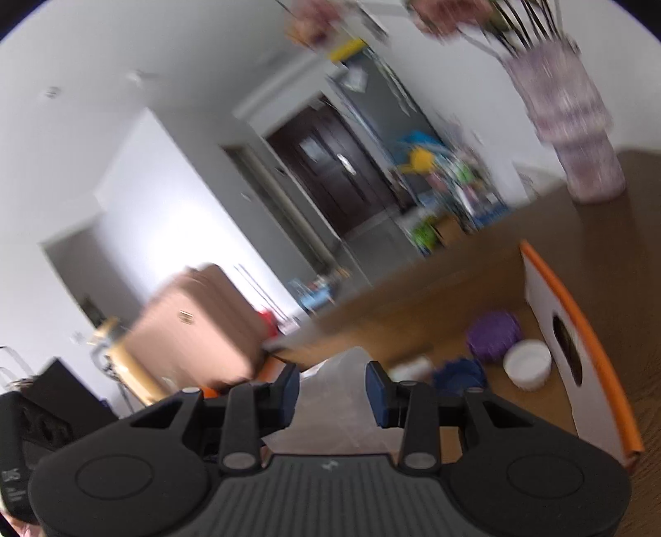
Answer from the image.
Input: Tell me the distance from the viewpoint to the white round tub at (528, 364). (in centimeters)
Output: About 20.0 centimeters
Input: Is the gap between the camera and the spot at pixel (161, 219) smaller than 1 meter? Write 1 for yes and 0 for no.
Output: 0
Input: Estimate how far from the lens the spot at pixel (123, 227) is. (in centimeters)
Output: About 285.4 centimeters
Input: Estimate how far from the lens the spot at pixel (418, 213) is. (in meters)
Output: About 2.570 meters
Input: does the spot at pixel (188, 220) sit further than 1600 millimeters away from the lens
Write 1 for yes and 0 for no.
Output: 1
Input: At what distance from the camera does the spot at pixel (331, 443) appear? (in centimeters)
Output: About 13.0 centimeters
